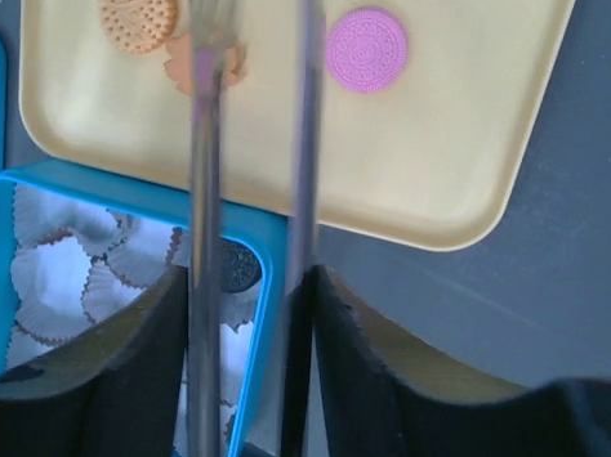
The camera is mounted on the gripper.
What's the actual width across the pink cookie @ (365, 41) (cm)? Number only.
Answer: 4.3
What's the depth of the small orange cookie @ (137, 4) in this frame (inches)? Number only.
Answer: 11.6
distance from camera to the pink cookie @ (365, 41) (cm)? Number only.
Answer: 27.4
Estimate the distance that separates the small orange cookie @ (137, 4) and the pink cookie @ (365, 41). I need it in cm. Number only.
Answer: 13.5
